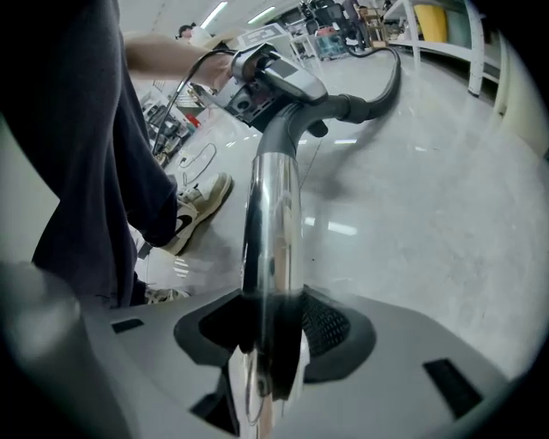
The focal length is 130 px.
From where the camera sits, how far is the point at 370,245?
0.132 metres

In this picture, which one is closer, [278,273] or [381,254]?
[278,273]

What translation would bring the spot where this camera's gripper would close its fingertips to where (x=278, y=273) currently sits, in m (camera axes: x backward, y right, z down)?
(0.018, 0.011, -0.017)

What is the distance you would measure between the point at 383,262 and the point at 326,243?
0.073 metres

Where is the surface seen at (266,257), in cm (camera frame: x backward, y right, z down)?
(-9.0, -0.5, 2.5)

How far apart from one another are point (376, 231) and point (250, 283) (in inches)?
6.05

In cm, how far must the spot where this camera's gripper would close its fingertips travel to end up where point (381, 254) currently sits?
13.4

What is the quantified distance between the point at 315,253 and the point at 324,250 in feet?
0.041

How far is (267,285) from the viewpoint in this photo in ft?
0.283

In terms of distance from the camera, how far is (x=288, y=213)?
9.8cm

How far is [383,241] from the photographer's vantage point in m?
0.126

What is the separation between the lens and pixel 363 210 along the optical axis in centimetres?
15.1

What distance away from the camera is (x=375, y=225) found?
0.449ft

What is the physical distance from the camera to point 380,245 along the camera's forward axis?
12.6 centimetres

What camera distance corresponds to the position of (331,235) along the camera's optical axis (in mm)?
160

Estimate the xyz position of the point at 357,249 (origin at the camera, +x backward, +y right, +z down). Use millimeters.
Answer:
(-138, 101, 33)

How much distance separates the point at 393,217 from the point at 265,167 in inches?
6.43

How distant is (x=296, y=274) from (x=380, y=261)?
0.357 ft

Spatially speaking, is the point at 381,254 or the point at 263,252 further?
the point at 381,254

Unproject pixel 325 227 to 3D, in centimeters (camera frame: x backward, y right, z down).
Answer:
(-16.7, 7.1, 0.6)

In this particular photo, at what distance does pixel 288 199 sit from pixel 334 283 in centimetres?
11.4

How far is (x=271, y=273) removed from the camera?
0.088 metres
